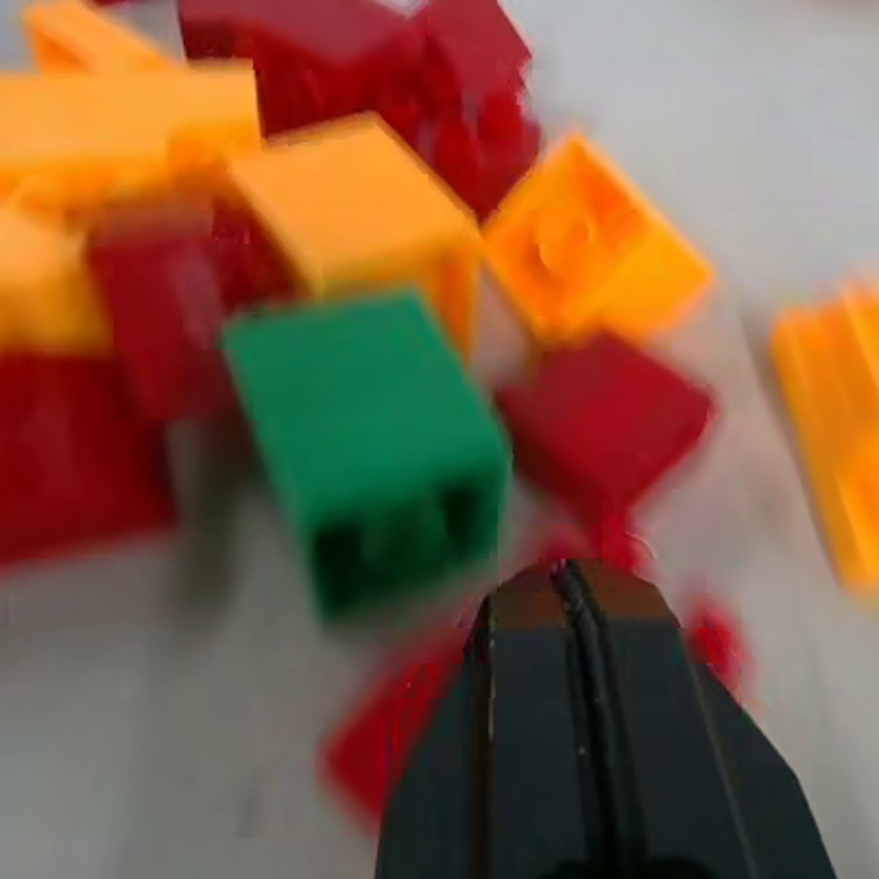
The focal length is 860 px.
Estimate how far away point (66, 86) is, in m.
0.153
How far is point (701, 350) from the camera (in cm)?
17.7
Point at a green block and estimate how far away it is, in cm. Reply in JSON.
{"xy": [384, 452], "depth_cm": 11.6}
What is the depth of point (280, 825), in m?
0.119
